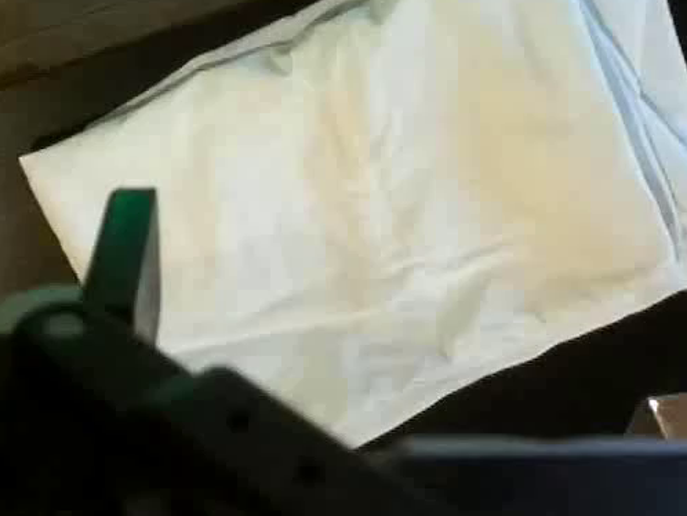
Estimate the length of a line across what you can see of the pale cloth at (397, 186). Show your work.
Real size ≈ 24.7 cm
Edges: (312, 8), (487, 374)
Size in the image = sqrt((487 - 312)^2 + (374 - 8)^2) = 406 px
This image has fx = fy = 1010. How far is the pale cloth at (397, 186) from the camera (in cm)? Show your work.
Depth = focal length * real size / size in the image = 1010 * 24.7 / 406 = 61.4 cm
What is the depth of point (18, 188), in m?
0.595
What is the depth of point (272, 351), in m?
0.609
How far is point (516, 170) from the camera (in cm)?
59.7
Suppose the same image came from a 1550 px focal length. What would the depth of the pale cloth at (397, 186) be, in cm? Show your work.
Depth = focal length * real size / size in the image = 1550 * 24.7 / 406 = 94.3 cm
